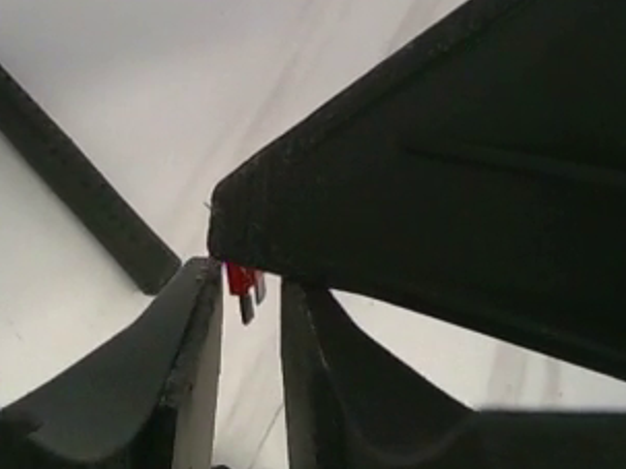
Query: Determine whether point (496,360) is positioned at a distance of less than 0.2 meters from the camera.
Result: no
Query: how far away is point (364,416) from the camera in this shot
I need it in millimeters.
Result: Its depth is about 79 millimeters.
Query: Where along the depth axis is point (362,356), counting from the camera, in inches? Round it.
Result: Looks like 4 inches.
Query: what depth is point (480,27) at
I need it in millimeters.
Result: It's 110 millimeters away.
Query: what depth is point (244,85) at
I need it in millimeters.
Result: It's about 374 millimeters away.
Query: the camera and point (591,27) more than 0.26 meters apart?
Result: no
